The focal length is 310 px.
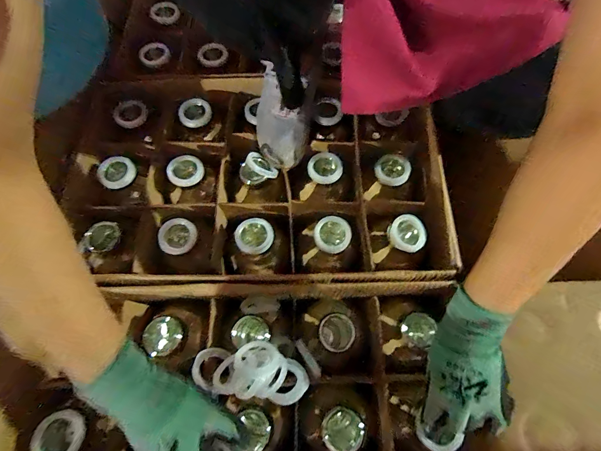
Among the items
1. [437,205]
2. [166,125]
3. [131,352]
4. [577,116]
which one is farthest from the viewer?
[166,125]

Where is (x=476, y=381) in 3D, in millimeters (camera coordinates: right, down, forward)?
(189, 168, 332)

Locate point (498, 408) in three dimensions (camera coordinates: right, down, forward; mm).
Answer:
(210, 195, 328)

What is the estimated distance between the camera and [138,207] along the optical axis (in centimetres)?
53.8

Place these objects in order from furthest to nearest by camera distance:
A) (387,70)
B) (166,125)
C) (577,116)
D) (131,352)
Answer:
1. (166,125)
2. (387,70)
3. (131,352)
4. (577,116)

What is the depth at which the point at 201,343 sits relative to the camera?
0.49 meters

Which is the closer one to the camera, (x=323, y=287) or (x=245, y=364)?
(x=245, y=364)

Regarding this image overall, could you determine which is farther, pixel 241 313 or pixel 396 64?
pixel 241 313

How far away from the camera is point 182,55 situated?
0.65m

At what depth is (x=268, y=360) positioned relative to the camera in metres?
0.41

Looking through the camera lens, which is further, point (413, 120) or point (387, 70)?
point (413, 120)

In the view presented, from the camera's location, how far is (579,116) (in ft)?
0.73

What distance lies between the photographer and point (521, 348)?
0.43 meters

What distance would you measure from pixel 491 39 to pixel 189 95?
1.659 feet

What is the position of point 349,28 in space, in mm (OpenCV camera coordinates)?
(54, -217, 339)

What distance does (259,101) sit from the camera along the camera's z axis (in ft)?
1.89

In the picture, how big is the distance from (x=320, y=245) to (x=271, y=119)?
0.25 meters

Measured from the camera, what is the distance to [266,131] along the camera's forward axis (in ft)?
1.86

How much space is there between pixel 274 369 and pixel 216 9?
68.8 cm

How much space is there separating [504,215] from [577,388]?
0.883 ft

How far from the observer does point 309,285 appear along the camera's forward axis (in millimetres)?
476

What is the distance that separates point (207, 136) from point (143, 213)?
0.631 ft

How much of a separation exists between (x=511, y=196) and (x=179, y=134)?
564 millimetres
